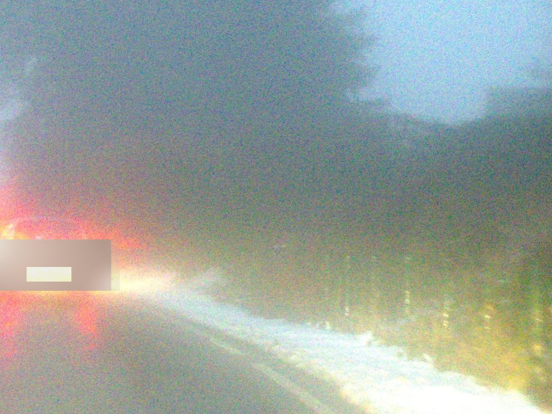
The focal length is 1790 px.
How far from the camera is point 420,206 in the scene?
22765 mm

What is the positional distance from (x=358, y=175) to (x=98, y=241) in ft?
20.4

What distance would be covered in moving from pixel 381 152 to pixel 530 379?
19.5m

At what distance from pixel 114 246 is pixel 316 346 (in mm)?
10465

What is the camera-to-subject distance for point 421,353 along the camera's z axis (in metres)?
16.7

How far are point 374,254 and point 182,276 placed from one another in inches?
501

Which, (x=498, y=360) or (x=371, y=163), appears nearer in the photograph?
(x=498, y=360)

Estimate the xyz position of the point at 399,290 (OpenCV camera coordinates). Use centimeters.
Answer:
(156, 105, 2266)

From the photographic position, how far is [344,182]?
108 feet

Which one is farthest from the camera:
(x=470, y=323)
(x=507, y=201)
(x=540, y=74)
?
(x=507, y=201)

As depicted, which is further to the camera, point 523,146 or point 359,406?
point 523,146

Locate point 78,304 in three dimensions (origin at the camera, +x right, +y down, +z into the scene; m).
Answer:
(-3.16, 1.55, 28.57)

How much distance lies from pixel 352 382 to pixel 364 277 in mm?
6684

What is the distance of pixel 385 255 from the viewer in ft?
77.6

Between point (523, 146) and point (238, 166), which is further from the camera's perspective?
point (238, 166)

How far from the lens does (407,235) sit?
875 inches

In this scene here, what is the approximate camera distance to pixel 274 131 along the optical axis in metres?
33.7

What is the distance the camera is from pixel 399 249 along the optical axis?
74.6 feet

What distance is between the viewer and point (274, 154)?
33.9 m

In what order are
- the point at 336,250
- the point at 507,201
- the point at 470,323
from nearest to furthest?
the point at 470,323, the point at 507,201, the point at 336,250

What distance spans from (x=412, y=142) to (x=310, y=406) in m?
19.8

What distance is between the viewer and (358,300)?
21581 millimetres

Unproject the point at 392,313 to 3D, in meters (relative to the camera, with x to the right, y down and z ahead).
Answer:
(1.25, 1.14, 19.29)
